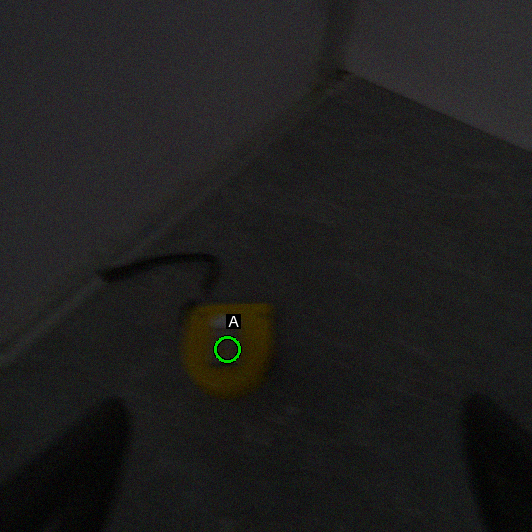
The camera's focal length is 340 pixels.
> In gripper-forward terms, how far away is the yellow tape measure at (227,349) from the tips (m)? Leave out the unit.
0.097
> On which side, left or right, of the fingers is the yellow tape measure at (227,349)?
left
